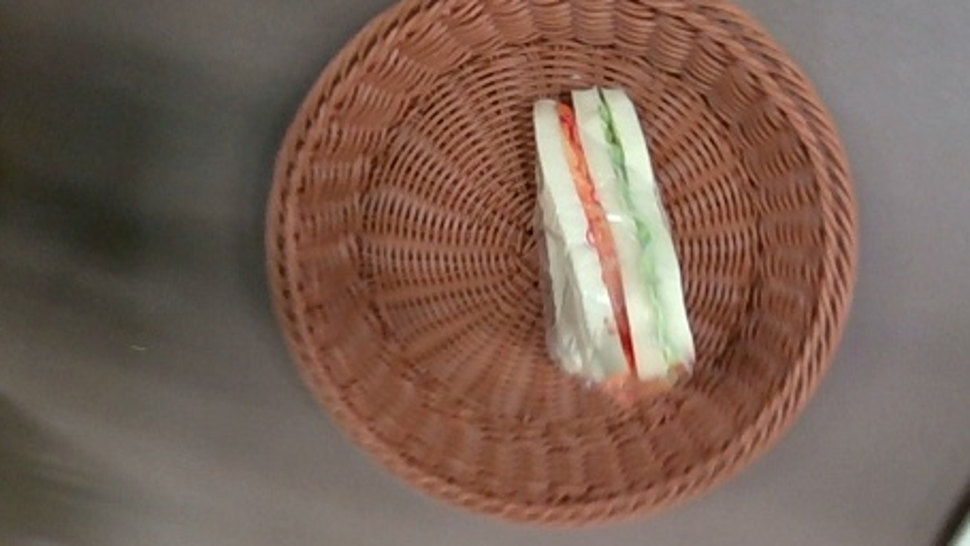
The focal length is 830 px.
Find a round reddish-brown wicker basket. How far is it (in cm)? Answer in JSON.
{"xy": [391, 248], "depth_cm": 45.8}
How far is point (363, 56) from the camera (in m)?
0.38
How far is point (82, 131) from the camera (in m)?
0.46
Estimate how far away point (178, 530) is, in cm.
55.0
